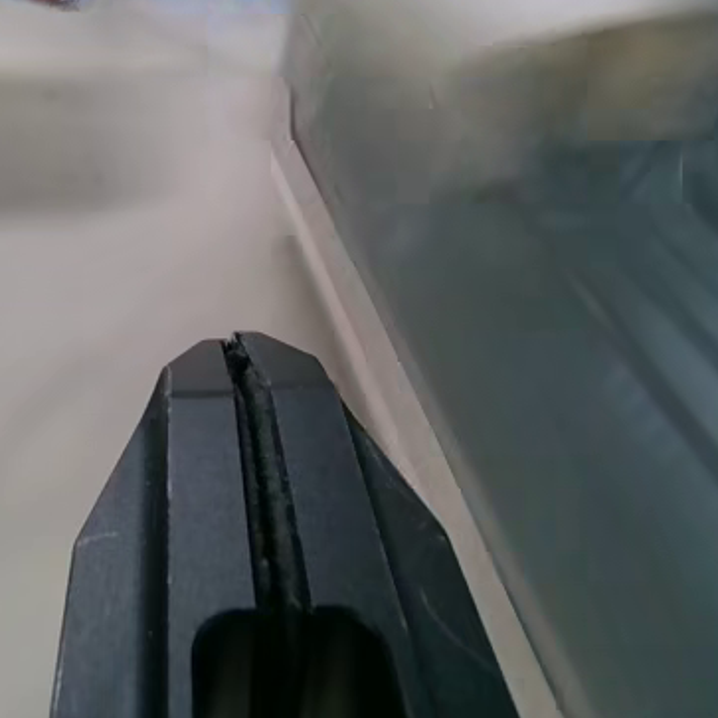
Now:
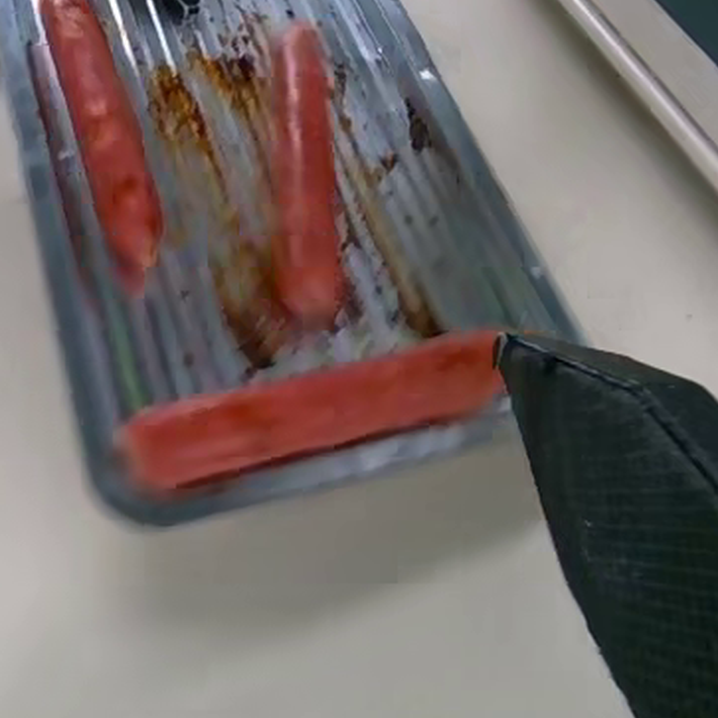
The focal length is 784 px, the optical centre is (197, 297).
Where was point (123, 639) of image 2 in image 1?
out of view
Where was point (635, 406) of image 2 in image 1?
on the gripper
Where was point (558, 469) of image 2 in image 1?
on the gripper
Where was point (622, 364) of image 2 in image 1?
on the gripper
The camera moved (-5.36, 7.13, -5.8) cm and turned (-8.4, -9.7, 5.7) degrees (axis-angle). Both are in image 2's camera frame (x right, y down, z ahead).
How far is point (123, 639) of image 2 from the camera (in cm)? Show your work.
In image 1: out of view, so can't triangulate
Estimated depth ≈ 17.2 cm
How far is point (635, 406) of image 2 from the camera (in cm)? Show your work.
In image 1: it moves with the camera, so can't triangulate
Estimated depth ≈ 7.3 cm
